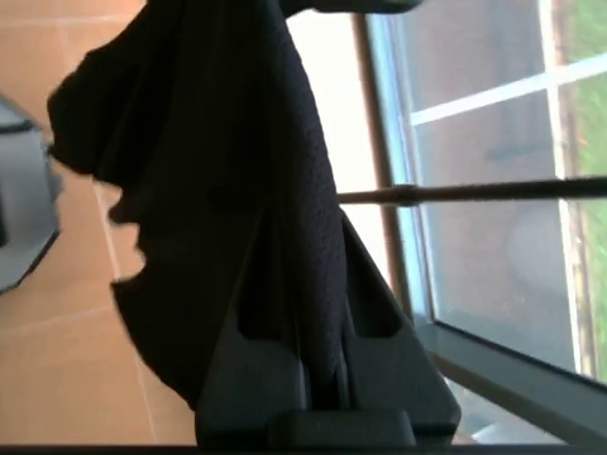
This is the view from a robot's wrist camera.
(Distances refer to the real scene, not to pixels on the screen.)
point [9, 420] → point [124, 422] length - 0.3 metres
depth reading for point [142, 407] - 1.3 metres
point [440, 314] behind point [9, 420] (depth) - 0.5 metres
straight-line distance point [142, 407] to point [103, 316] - 0.3 metres
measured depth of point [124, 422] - 1.3 metres
